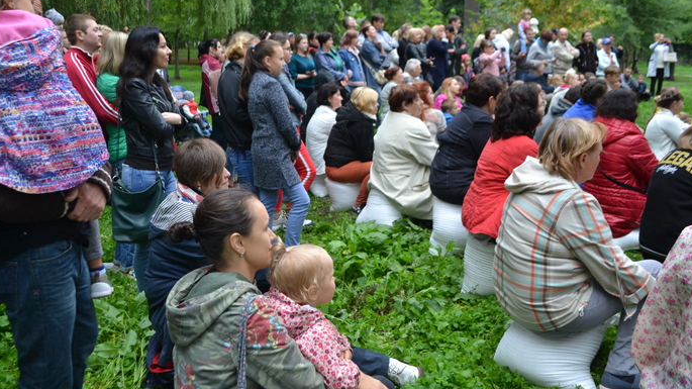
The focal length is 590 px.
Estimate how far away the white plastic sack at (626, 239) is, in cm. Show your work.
Endpoints: (613, 240), (639, 240)
Real size ≈ 21.7 cm
Size in pixels = 639 − 613 = 26 px
Distance = focal length × real size / size in pixels = 590 × 21.7 / 26 = 492.4 cm
